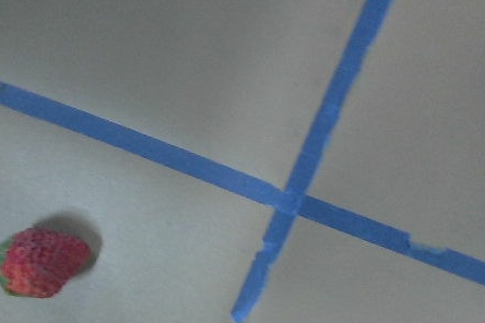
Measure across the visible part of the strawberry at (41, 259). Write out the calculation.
Physical span ≈ 2.9 cm
Edge pixels: (38, 297), (44, 230)
Span in pixels = √((44 − 38)² + (297 − 230)²) = 67 px
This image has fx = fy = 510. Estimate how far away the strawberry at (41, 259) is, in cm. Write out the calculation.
Distance from the camera = focal length × physical span / span in pixels = 510 × 2.9 / 67 = 22.1 cm
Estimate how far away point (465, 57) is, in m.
0.200
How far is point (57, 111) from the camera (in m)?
0.221
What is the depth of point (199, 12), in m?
0.206
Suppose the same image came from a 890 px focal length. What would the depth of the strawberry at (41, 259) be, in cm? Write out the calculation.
Distance from the camera = focal length × physical span / span in pixels = 890 × 2.9 / 67 = 38.5 cm
